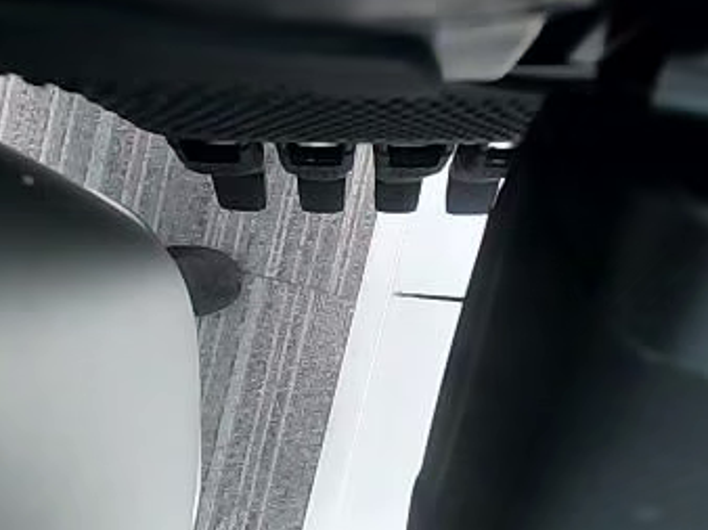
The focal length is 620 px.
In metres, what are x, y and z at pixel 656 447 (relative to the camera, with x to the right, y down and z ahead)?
(0.023, 0.014, 0.047)

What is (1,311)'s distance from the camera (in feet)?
0.290

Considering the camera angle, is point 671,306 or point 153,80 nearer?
point 671,306

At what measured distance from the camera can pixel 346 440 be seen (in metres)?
0.592

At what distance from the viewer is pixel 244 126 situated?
3.15 inches

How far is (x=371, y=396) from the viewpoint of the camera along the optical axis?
55.6cm

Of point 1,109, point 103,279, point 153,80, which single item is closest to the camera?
point 153,80

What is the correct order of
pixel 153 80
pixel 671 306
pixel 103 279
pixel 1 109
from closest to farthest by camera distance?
pixel 671 306 < pixel 153 80 < pixel 103 279 < pixel 1 109

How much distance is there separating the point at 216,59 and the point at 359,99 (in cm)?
1.5

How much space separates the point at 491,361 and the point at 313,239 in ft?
2.001

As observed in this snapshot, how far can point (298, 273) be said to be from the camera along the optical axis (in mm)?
657

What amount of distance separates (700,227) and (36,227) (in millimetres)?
90

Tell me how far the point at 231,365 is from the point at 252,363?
2.1 cm

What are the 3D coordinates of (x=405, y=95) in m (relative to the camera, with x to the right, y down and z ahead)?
(0.005, -0.017, 0.064)

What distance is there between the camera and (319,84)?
0.063 m

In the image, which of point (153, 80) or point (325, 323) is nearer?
point (153, 80)

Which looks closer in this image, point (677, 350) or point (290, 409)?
point (677, 350)

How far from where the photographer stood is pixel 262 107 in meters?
0.072

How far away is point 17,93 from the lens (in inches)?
23.36

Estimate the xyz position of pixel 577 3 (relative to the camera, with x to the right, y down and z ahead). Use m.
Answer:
(0.017, -0.020, 0.049)

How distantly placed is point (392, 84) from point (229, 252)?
0.591 meters

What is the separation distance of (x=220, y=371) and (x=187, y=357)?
50.9 centimetres

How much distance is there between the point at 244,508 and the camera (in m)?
0.635
